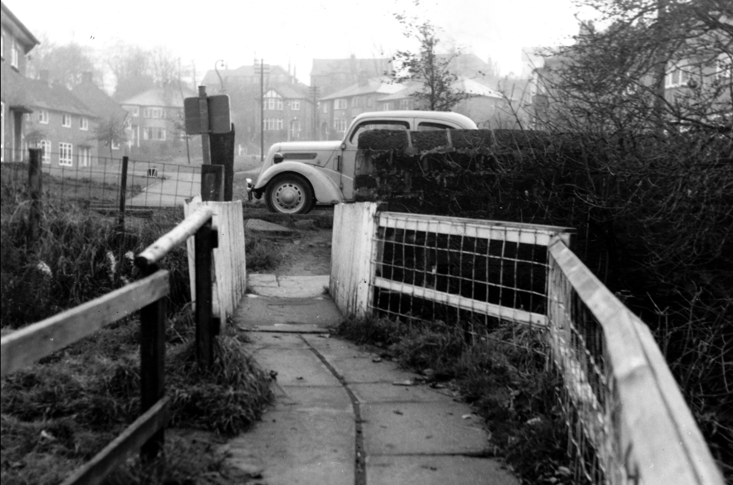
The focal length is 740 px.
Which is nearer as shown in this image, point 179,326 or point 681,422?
point 681,422

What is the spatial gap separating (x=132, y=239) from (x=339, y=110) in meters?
24.9

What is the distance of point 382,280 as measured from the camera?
5949 mm

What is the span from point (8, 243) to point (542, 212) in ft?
18.0

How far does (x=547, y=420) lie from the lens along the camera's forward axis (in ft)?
11.0

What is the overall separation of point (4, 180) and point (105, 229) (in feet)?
5.49

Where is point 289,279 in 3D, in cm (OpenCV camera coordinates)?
(-90, 43, 867)

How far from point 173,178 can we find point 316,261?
6.69 meters

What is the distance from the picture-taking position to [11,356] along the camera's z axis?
166 centimetres

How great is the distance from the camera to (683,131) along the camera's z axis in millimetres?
4663

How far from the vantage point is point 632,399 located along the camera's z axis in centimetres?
145

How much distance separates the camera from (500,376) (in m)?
4.27

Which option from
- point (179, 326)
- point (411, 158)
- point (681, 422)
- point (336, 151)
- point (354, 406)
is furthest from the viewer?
point (336, 151)

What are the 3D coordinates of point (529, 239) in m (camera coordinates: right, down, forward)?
(1.00, -0.02, 4.54)

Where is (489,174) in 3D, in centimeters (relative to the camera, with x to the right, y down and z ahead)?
(117, -65, 701)

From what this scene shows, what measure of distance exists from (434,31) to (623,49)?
34.6 ft

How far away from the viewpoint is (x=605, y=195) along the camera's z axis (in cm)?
606

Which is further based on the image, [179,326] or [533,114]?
[533,114]

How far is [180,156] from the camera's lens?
5036 centimetres

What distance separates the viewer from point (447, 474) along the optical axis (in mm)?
3095

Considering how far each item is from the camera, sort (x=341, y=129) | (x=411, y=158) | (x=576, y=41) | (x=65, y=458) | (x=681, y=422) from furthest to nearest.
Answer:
(x=341, y=129), (x=411, y=158), (x=576, y=41), (x=65, y=458), (x=681, y=422)

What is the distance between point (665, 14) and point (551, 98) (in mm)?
1038

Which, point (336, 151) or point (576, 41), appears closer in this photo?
point (576, 41)
